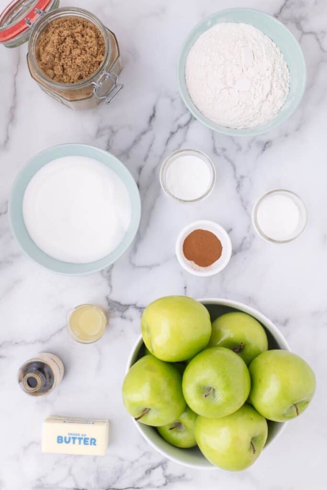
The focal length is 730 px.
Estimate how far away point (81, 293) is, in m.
0.932
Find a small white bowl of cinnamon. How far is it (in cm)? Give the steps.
Position in the image: (203, 248)
Opposite edges: (200, 220), (207, 276)
Size in the image = √((207 - 200)² + (276 - 220)²) = 56 px
Real size ≈ 7.0 cm
Distance = focal length · real size / size in the image = 730 · 7.0 / 56 = 91.2 cm
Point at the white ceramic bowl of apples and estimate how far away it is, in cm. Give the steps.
Position in the image: (207, 393)
Opposite edges: (129, 411), (304, 361)
Size in the image = √((304 - 129)² + (411 - 361)²) = 182 px
Real size ≈ 19.0 cm
Distance = focal length · real size / size in the image = 730 · 19.0 / 182 = 76.2 cm
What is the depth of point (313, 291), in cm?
92.6
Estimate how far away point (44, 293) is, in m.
0.933
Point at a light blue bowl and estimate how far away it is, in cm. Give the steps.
Position in the image: (18, 209)
Opposite edges: (27, 254), (116, 158)
Size in the image = √((116 - 27)² + (254 - 158)²) = 131 px
Real size ≈ 16.0 cm
Distance = focal length · real size / size in the image = 730 · 16.0 / 131 = 89.2 cm
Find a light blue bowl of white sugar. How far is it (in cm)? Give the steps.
Position in the image: (74, 209)
Opposite edges: (11, 189), (138, 228)
Size in the image = √((138 - 11)² + (228 - 189)²) = 133 px
Real size ≈ 16.3 cm
Distance = focal length · real size / size in the image = 730 · 16.3 / 133 = 89.5 cm
